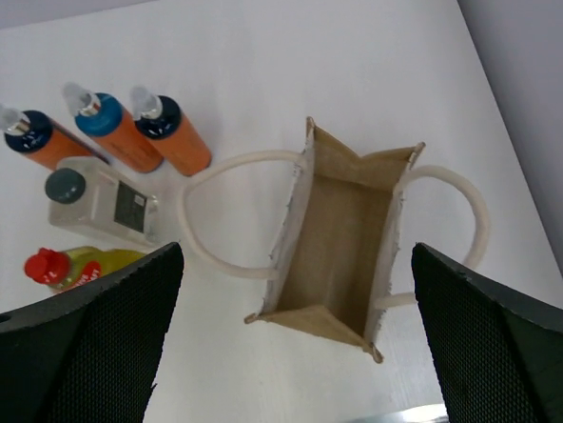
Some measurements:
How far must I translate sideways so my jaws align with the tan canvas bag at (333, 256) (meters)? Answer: 0.043 right
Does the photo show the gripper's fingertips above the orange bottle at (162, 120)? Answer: no
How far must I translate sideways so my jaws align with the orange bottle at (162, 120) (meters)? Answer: 0.157 left
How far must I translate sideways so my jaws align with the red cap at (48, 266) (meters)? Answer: 0.220 left
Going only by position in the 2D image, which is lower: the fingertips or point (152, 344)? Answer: point (152, 344)
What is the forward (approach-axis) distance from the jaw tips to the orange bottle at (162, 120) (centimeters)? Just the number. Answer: 25.9
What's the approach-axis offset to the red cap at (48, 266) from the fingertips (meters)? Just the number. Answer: 0.081
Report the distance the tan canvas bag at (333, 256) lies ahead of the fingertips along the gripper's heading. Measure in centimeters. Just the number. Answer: 18.1
